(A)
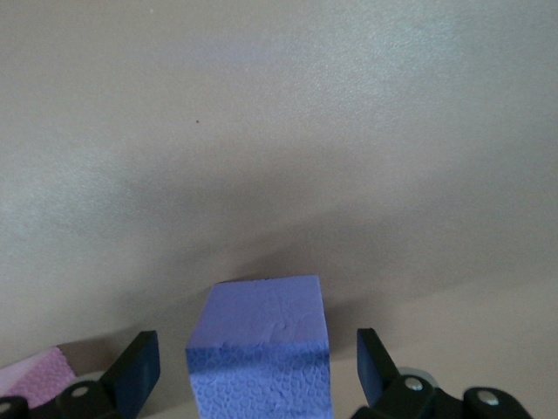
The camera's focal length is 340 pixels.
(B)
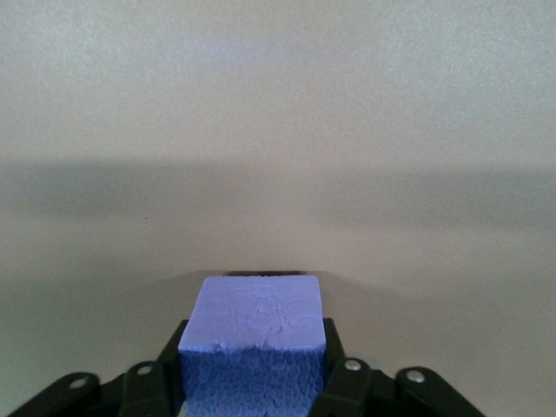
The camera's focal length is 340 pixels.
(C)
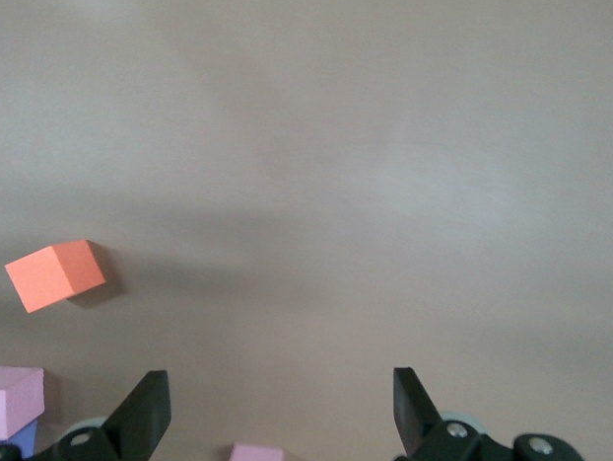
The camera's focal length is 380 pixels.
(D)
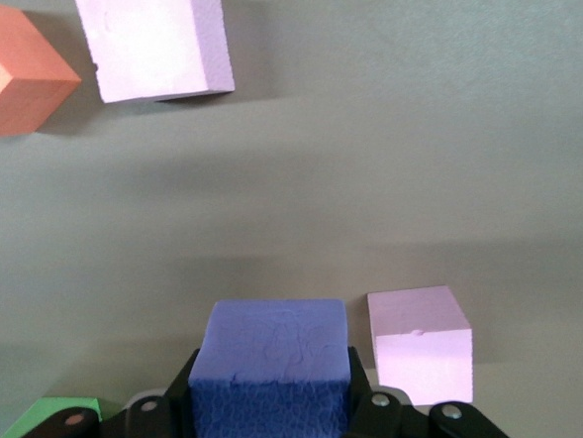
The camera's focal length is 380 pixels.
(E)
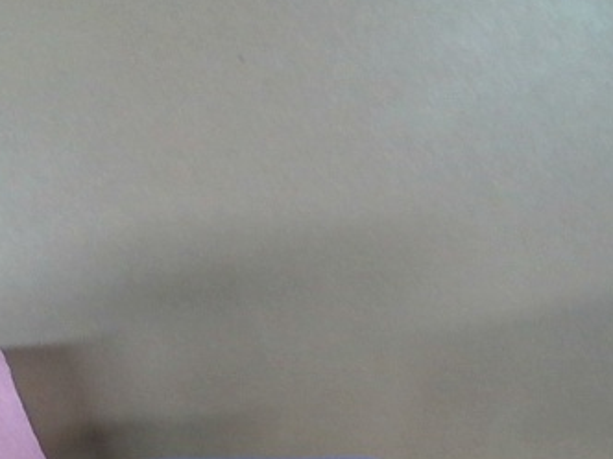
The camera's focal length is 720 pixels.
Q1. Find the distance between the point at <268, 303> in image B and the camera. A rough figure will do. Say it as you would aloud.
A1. Fifteen centimetres

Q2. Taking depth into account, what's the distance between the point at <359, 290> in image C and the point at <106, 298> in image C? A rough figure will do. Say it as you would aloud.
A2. Thirty-two centimetres

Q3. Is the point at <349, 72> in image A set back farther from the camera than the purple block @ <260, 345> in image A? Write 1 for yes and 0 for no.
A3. 1

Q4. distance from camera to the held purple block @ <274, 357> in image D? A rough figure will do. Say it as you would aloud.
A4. Thirteen centimetres

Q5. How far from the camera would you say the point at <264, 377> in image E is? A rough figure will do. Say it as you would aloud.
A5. Thirty centimetres

